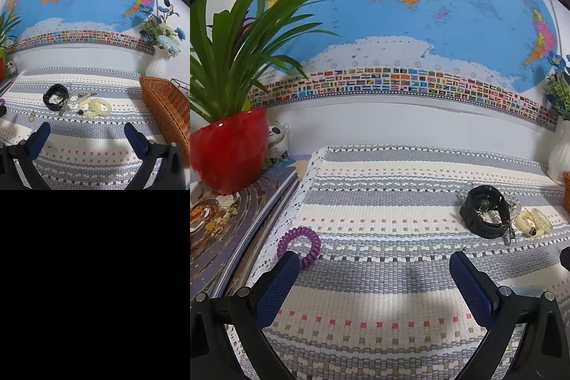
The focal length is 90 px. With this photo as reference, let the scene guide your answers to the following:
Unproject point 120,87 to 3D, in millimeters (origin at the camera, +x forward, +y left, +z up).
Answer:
(302, -89, 25)

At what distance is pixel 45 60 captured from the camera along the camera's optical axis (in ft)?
1.184

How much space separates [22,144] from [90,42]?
0.384m

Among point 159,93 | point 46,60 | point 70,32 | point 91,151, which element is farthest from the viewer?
point 46,60

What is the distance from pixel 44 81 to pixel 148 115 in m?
0.365

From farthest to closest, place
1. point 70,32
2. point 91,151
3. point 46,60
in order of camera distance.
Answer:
point 46,60 → point 70,32 → point 91,151

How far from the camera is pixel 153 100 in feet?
0.560

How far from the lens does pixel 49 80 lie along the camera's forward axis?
0.305 metres

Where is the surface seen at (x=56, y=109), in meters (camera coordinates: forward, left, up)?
(0.195, 0.090, -0.034)

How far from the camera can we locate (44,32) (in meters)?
0.279

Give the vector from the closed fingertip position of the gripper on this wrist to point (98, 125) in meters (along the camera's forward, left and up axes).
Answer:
(0.051, -0.016, -0.024)

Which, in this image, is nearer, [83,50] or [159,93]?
[159,93]

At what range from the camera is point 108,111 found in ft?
0.696

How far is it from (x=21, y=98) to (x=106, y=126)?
0.881 feet

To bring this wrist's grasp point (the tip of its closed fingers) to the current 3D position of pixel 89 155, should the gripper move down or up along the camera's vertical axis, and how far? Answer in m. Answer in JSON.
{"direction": "down", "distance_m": 0.063}

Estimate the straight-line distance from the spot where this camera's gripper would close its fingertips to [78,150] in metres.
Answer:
0.060

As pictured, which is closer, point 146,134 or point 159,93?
point 146,134

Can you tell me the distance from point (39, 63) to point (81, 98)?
1.042 feet

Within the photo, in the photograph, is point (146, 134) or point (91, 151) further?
point (146, 134)

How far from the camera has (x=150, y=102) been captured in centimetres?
19.8

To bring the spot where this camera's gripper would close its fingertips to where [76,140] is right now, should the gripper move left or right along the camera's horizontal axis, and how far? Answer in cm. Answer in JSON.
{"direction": "left", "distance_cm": 2.4}

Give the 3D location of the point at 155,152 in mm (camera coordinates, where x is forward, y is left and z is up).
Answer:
(49, -50, -45)

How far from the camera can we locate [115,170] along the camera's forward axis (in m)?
0.105

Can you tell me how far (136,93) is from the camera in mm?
285

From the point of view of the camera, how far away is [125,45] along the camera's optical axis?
1.087ft

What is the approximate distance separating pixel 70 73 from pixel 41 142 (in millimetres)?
312

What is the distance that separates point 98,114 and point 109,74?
211mm
